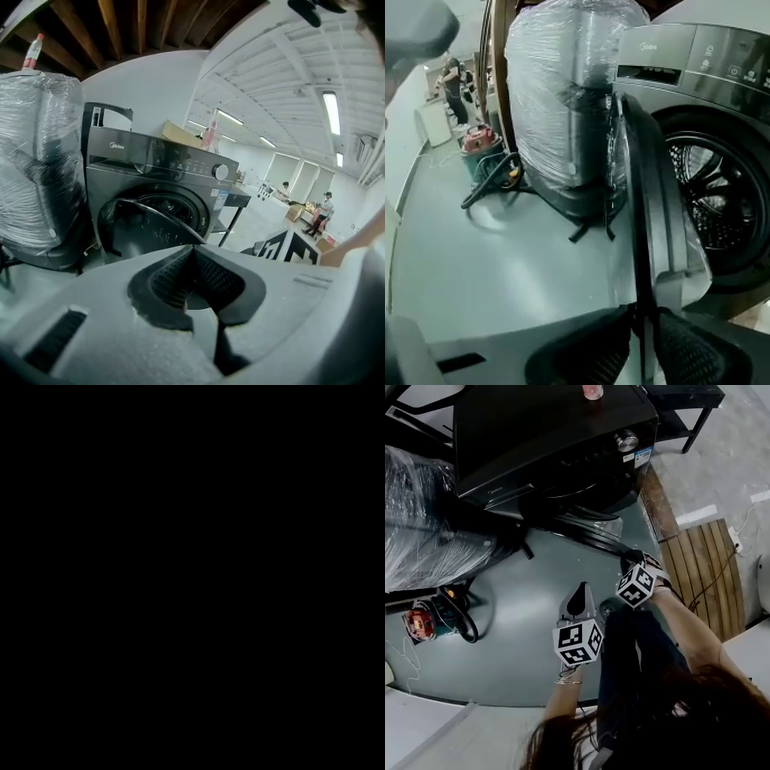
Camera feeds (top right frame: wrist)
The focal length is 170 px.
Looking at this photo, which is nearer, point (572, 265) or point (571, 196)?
point (572, 265)

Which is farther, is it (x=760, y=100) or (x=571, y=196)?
(x=571, y=196)

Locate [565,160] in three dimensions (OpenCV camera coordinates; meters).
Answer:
(-0.056, -0.145, 0.816)

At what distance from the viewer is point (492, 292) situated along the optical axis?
0.742 meters

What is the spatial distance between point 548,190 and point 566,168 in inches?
9.81

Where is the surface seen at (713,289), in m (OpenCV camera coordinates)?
(0.365, 0.270, 0.316)

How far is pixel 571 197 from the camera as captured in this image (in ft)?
2.985

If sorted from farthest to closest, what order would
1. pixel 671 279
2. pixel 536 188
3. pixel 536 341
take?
pixel 536 188 → pixel 671 279 → pixel 536 341

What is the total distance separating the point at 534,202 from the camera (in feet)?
4.009

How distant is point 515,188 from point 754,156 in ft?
4.432

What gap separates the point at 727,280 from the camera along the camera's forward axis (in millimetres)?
275

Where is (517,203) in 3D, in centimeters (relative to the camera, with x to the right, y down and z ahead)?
(-41.5, 6.5, 123.6)

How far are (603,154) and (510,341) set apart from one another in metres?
0.843

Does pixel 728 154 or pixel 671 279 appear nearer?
pixel 671 279

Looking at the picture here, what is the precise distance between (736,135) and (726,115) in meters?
0.037

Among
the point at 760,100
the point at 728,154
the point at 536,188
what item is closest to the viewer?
the point at 760,100

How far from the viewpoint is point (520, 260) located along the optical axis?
0.858 meters

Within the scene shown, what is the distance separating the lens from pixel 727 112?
19.4 centimetres

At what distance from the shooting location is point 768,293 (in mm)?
169

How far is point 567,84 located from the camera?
65.6 centimetres

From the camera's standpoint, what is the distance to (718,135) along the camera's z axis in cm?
22.2

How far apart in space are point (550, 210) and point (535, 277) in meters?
0.446

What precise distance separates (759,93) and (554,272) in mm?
898
